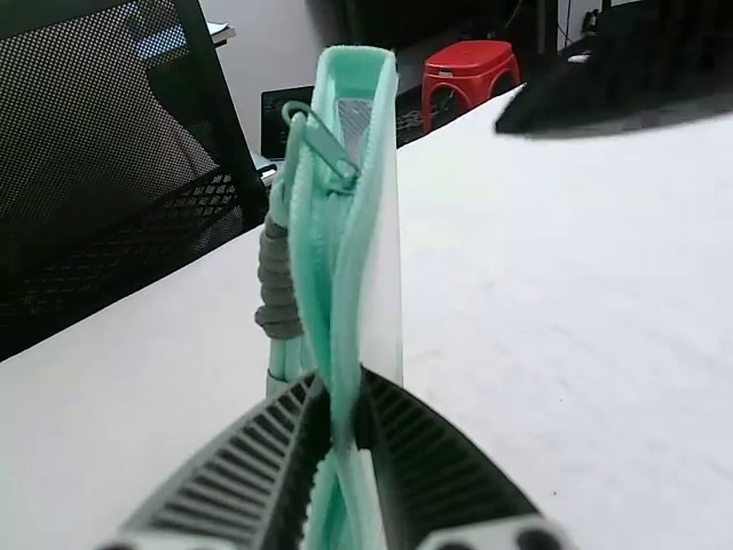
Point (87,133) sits 65 centimeters from the camera.
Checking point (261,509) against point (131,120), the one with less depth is point (261,509).
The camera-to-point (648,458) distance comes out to 25 centimeters.
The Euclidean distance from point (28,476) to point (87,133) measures 47 centimeters.
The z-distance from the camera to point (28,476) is 32 centimeters.
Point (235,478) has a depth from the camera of 9 centimeters.
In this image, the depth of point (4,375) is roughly 41 centimeters.
